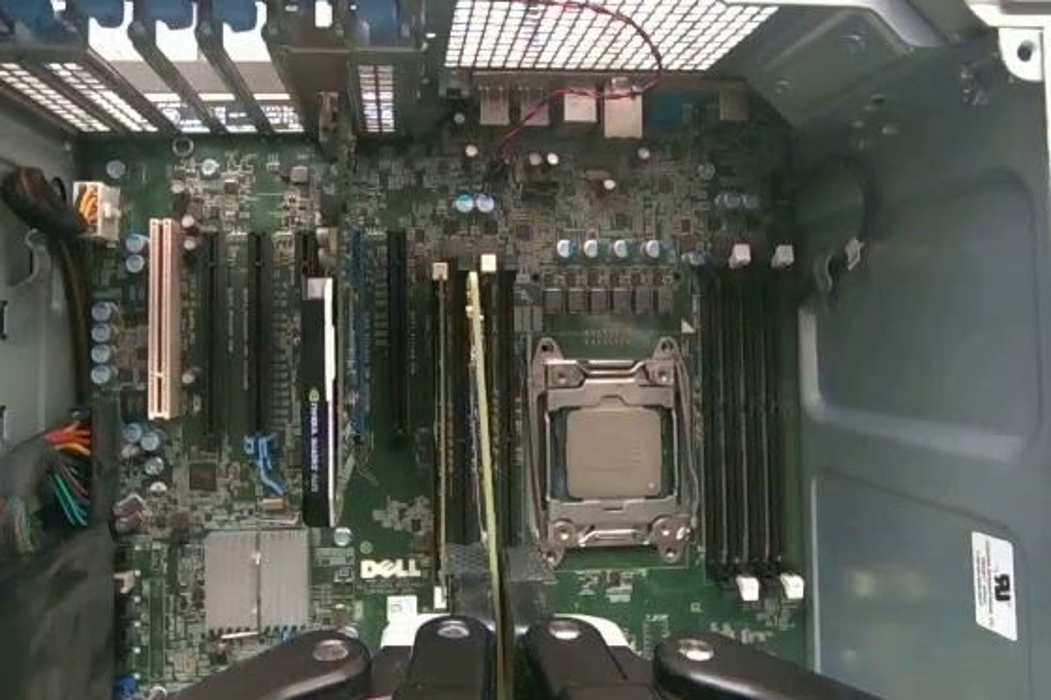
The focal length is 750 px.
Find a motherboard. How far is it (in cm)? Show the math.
Location: (385, 359)
Endpoints: (96, 415), (793, 375)
Span in the image = √((793 - 96)² + (415 - 375)²) = 698 px
Physical span ≈ 31.3 cm
Distance from the camera = focal length × physical span / span in the image = 750 × 31.3 / 698 = 33.6 cm
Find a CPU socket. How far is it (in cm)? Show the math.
Location: (614, 464)
Endpoints: (612, 361), (612, 547)
Span in the image = 547 - 361 = 186 px
Physical span ≈ 8.4 cm
Distance from the camera = focal length × physical span / span in the image = 750 × 8.4 / 186 = 33.9 cm
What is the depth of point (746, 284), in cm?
34.7
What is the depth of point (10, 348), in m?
0.275
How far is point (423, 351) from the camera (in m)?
0.337
